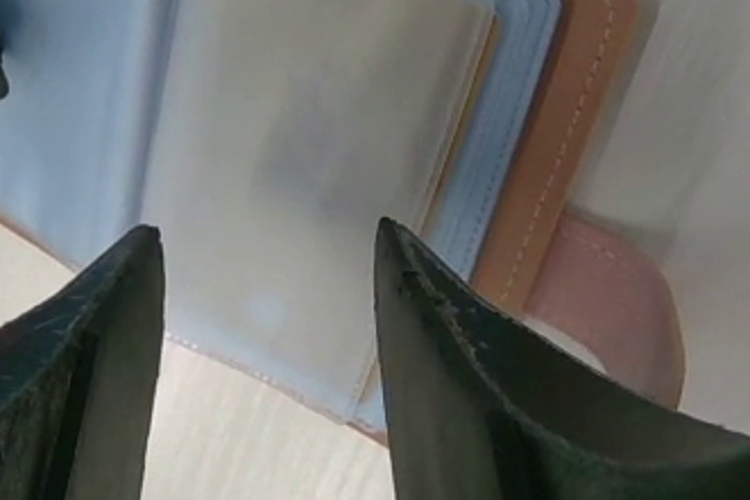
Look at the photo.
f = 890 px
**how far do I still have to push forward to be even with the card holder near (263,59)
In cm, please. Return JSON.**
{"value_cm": 3.7}

